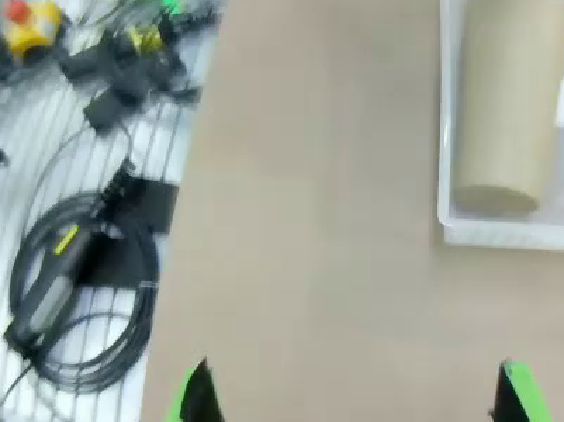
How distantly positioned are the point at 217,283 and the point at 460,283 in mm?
182

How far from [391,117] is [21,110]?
0.583m

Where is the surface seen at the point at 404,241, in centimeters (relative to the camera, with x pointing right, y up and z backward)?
(9.1, -2.2, -37.3)

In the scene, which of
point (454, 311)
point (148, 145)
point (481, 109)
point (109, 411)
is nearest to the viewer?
point (481, 109)

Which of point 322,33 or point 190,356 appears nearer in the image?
point 190,356

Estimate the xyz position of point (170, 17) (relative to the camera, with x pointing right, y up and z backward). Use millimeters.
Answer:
(-164, 274, -687)

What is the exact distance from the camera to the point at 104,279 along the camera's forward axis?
1.866ft

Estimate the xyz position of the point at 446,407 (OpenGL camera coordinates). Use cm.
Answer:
(11.0, -13.5, -32.0)

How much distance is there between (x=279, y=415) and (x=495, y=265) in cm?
19.1

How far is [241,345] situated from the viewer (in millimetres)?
367

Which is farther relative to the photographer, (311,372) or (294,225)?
(294,225)

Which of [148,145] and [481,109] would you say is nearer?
[481,109]

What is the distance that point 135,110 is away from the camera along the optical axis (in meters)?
0.653

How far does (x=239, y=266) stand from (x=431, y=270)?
0.473 ft

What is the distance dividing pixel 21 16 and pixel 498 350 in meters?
0.770

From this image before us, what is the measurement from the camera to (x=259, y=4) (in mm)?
497

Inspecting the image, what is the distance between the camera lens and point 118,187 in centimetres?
57.7

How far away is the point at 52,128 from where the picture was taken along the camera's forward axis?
26.83 inches

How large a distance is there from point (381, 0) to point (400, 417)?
37.8 cm

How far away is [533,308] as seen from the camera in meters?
0.332

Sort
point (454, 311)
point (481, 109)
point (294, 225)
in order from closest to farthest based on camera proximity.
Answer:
1. point (481, 109)
2. point (454, 311)
3. point (294, 225)

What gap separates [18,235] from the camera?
0.623 meters

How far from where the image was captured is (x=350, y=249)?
37.9 centimetres
